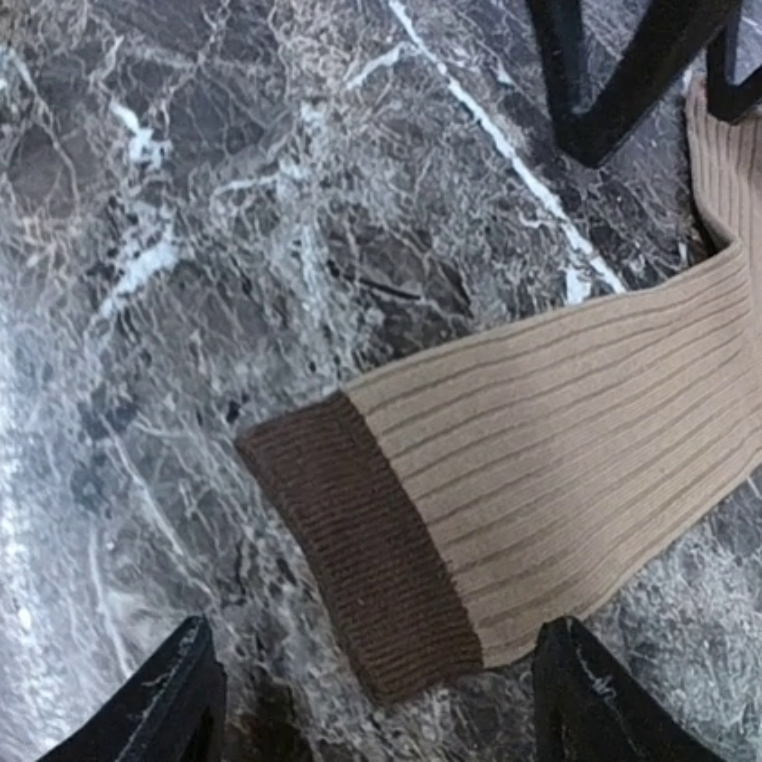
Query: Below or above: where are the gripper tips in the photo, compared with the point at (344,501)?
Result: The gripper tips appear below the point at (344,501) in the photo.
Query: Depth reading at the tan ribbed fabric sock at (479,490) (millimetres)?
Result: I'd estimate 145mm.
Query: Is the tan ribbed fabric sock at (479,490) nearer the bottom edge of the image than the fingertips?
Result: No.
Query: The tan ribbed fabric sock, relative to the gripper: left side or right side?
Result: My answer: right.
